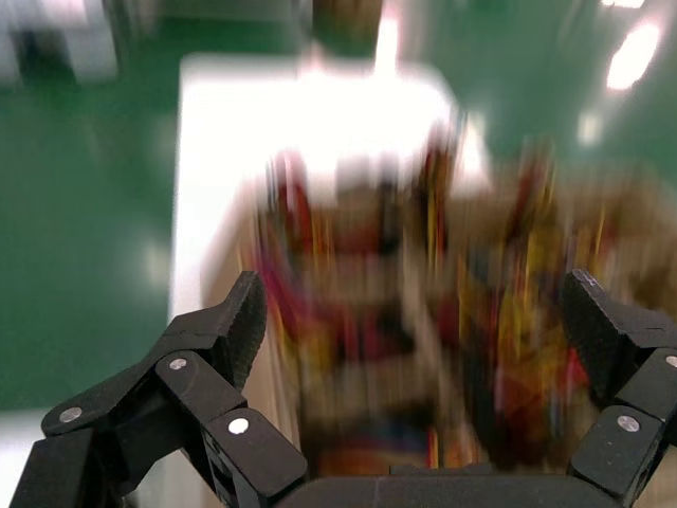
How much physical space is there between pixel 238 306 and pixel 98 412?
0.044 m

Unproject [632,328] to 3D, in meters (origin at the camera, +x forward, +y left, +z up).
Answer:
(0.105, -0.071, -0.018)

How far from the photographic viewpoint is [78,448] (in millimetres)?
82

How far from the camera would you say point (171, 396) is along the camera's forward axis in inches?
3.84

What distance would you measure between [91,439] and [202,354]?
1.16 inches

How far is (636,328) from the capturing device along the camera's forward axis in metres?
0.105

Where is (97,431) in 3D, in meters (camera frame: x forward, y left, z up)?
(0.090, 0.045, -0.033)

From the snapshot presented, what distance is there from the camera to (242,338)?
12.8 centimetres

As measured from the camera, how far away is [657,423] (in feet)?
0.246

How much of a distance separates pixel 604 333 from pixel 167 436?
0.107 metres

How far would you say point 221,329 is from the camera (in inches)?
4.60

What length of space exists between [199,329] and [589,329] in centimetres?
10.3

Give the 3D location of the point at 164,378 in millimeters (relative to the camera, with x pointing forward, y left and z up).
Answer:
(98, 36, -26)

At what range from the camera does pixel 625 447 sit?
2.78 inches

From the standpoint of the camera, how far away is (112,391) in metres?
0.098

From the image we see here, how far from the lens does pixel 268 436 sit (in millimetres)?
81
